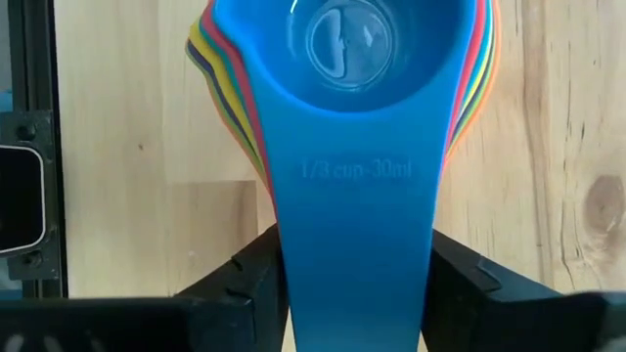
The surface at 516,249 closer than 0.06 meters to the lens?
Nope.
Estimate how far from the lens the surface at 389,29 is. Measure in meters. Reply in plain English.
In this image, the depth of the surface at 389,29 is roughly 0.077 meters.
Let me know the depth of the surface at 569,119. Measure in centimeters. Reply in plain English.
In camera coordinates, the surface at 569,119 has a depth of 13.9 centimeters.
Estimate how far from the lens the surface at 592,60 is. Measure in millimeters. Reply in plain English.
Along the camera's viewing axis, the surface at 592,60 is 138 millimeters out.
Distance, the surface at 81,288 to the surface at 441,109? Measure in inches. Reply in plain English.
The 3D distance between the surface at 81,288 and the surface at 441,109 comes to 7.0 inches.
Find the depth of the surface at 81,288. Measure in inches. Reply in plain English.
Relative to the camera, the surface at 81,288 sits at a depth of 6.0 inches.
